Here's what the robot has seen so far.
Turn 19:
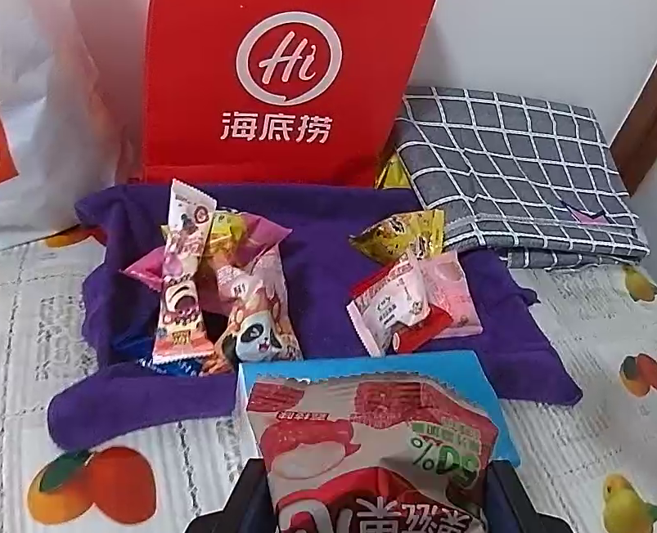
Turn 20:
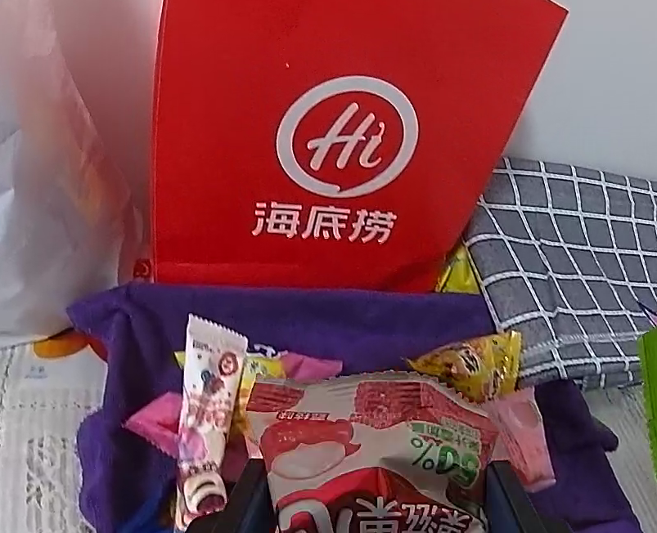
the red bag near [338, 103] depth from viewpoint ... 273 millimetres.
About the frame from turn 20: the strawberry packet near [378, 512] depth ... 91 millimetres.
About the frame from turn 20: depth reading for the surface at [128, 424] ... 255 millimetres.
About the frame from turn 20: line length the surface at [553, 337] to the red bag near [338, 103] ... 237 millimetres.
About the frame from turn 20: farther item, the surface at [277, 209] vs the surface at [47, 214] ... The surface at [277, 209].
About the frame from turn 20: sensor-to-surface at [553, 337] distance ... 358 millimetres.
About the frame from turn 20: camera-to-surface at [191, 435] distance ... 228 millimetres.
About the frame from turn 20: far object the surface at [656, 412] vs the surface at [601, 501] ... The surface at [601, 501].
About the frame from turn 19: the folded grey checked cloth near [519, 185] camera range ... 525 millimetres.
